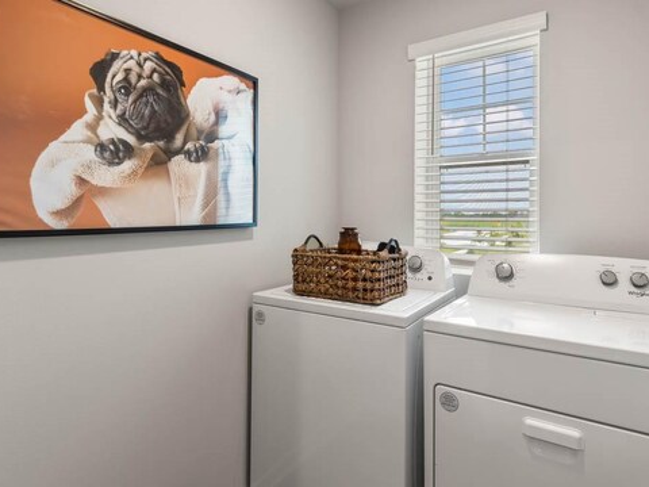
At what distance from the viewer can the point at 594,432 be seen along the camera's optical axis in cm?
102

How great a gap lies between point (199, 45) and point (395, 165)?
107cm

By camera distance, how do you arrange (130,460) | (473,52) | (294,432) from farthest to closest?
(473,52)
(294,432)
(130,460)

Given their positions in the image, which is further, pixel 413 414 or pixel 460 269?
pixel 460 269

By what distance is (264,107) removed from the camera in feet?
5.77

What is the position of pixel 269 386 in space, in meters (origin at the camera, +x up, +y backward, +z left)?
(-0.56, -1.61, 0.21)

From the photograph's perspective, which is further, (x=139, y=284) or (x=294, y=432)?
(x=294, y=432)

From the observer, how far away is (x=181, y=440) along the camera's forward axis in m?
1.45

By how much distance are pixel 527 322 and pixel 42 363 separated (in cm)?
137

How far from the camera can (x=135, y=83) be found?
124 cm

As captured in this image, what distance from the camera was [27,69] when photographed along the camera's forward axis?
39.2 inches

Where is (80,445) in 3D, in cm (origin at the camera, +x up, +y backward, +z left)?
(-57, -117, 69)

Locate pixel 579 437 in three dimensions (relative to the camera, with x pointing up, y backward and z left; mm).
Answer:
(-486, -1026, -638)

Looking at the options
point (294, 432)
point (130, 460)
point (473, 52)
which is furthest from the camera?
point (473, 52)

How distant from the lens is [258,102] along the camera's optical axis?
1725 millimetres

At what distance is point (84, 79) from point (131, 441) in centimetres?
108

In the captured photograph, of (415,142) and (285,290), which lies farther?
(415,142)

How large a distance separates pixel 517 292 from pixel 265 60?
139 cm

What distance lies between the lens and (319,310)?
4.83ft

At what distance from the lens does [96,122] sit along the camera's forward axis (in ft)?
3.76

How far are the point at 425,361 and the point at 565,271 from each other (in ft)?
2.16

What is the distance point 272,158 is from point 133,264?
0.77 meters

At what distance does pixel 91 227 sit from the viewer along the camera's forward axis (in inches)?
45.2
